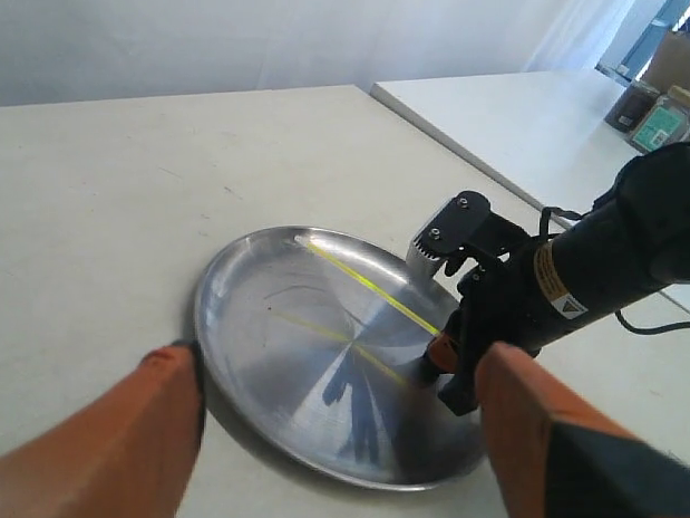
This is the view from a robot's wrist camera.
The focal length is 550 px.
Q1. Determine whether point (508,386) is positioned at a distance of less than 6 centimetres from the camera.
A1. No

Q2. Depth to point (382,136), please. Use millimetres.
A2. 866 millimetres

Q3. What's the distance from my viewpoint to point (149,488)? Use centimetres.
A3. 9.2 centimetres

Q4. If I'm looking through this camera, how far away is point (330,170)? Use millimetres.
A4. 705 millimetres

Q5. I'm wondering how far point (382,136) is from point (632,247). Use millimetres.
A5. 599 millimetres

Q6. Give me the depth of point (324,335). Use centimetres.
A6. 46.7 centimetres

